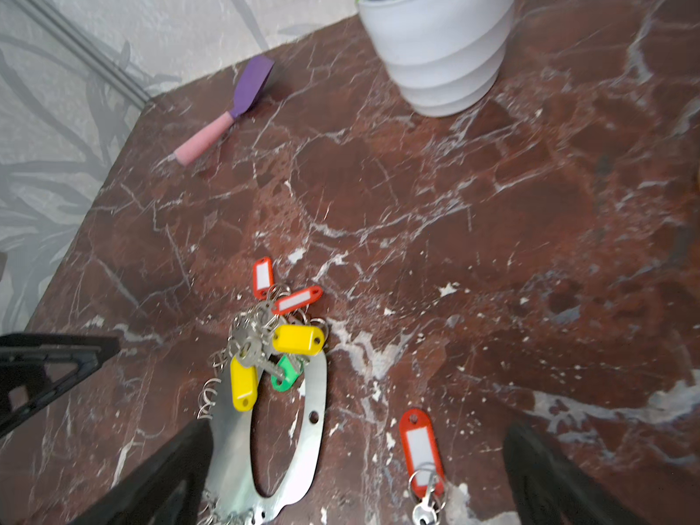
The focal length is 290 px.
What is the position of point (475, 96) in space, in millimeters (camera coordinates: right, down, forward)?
(117, -145, 274)

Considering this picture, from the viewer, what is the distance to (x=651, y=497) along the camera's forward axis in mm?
146

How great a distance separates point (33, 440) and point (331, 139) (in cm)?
52.8

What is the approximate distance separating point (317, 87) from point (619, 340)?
1.355 ft

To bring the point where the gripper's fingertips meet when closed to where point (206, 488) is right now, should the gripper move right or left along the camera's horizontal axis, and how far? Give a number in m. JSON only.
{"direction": "left", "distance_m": 0.123}

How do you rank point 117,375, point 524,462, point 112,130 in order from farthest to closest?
point 112,130 > point 117,375 > point 524,462

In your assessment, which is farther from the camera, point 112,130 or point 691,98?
point 112,130

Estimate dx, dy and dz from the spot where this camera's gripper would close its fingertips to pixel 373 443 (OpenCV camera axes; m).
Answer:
(0.017, 0.070, 0.117)

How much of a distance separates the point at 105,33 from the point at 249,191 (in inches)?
21.37

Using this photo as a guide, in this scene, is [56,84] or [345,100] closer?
[345,100]

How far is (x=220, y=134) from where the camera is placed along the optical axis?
464mm

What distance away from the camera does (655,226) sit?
187 millimetres

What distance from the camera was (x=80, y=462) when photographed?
333 mm

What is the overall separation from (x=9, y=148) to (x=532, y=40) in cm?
85.5

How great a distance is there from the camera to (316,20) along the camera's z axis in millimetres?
489

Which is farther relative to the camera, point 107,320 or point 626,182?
point 107,320

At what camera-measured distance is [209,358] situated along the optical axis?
0.308 m

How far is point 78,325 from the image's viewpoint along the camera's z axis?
44.6 cm

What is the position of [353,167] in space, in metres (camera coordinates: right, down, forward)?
(0.004, -0.096, 0.323)

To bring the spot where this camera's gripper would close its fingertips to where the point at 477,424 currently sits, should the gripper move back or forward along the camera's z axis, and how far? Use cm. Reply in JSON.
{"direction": "forward", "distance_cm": 9.4}

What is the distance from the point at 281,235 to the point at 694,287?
322mm

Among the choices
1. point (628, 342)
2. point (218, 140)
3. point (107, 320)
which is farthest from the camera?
point (218, 140)

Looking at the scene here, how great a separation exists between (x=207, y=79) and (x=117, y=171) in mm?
253

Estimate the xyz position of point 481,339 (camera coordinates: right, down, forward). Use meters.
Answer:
(0.093, 0.051, 0.205)

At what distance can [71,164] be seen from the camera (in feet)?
2.082

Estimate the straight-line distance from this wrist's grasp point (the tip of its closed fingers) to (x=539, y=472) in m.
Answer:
0.052

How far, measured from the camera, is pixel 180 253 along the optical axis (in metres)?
0.401
